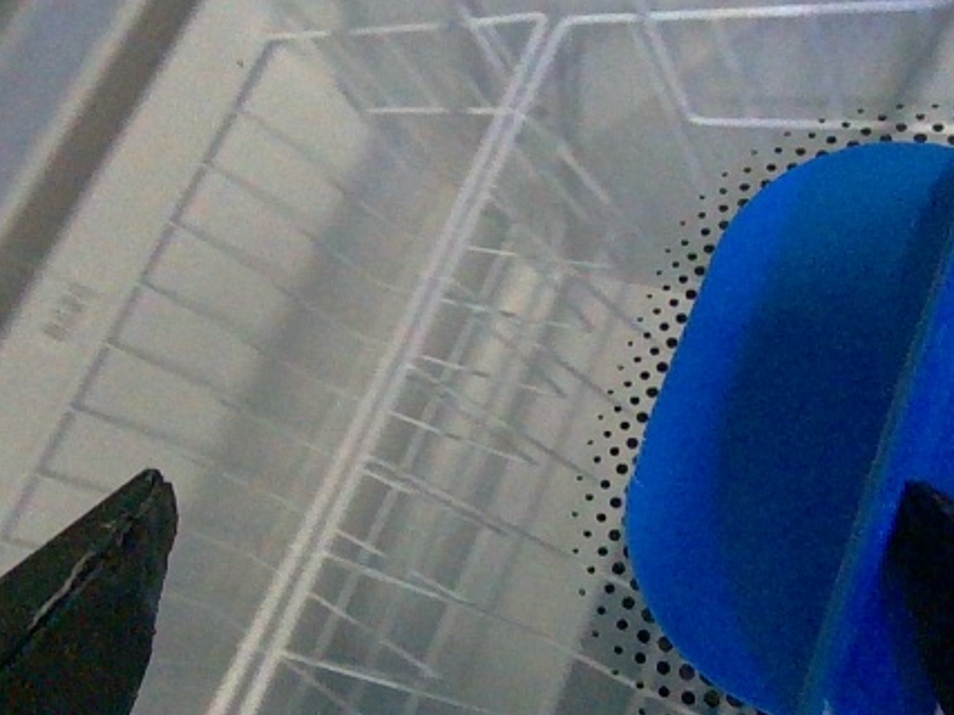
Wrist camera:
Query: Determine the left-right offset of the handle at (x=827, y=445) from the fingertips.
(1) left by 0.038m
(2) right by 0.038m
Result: (2)
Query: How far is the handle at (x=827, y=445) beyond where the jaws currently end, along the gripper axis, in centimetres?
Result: 0.9cm
